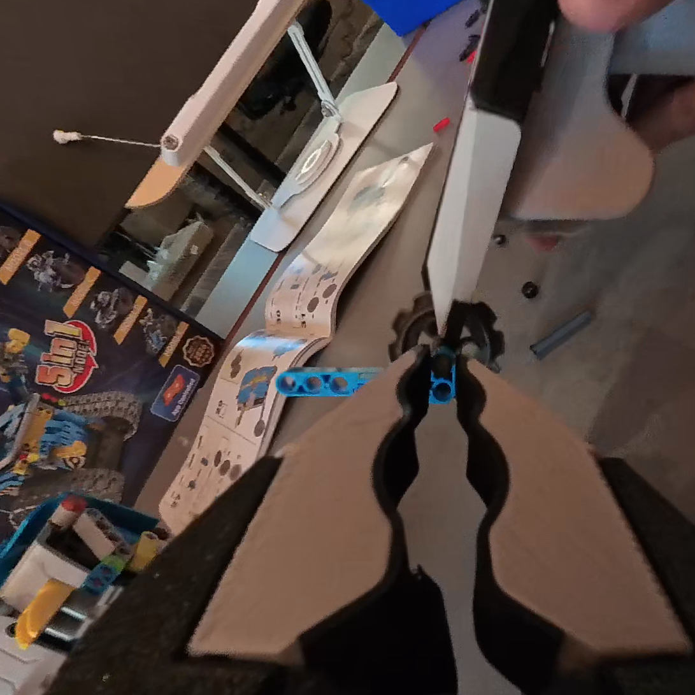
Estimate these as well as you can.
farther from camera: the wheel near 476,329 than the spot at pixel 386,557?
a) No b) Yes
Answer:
b)
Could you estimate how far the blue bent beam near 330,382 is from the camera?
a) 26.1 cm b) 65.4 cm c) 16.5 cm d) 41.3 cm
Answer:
c)
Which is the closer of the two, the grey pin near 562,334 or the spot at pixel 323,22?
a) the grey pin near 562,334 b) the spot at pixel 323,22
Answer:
a)
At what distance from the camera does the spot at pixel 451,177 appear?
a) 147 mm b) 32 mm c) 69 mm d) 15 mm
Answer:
a)
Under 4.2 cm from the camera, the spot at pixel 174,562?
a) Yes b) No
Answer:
b)
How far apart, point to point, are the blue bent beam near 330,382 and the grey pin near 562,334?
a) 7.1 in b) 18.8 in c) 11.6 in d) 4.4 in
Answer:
d)
